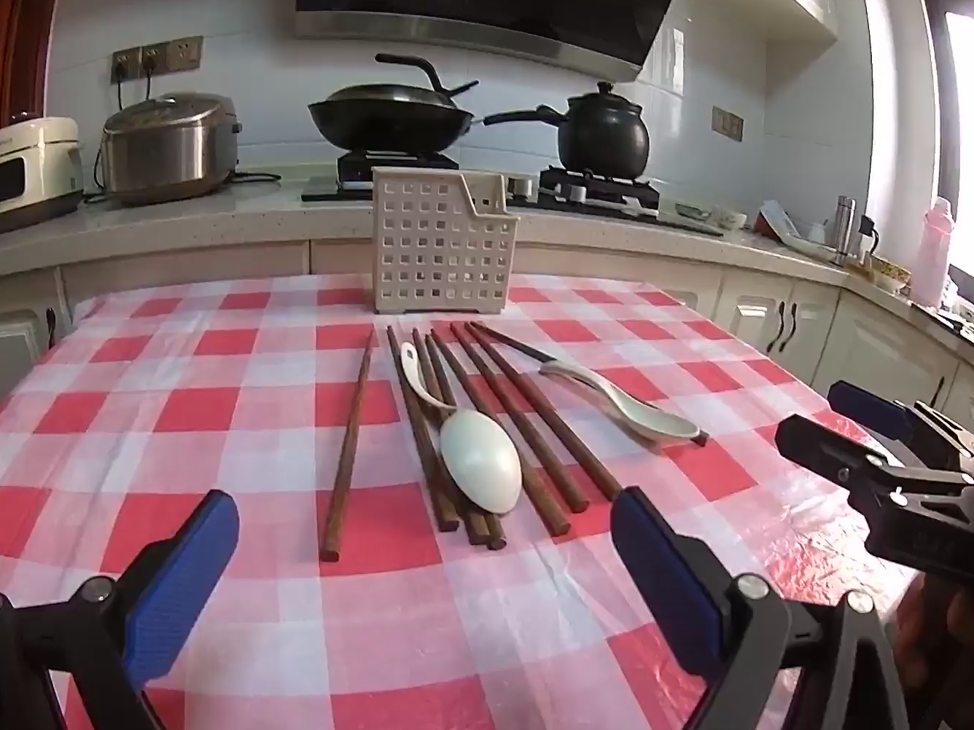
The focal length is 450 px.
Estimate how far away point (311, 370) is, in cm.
34.8
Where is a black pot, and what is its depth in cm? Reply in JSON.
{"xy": [602, 136], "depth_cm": 78.9}
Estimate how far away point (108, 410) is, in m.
0.275
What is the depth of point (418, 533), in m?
0.209
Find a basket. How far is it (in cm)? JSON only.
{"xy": [445, 229], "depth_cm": 43.2}
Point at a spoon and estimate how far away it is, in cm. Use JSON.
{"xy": [481, 459], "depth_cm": 21.9}
